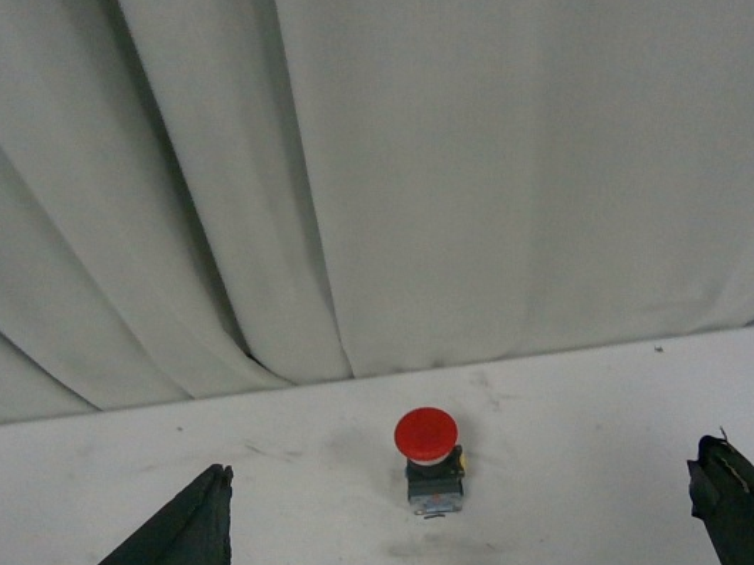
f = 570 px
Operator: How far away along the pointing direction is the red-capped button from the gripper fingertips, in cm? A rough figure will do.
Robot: 18cm
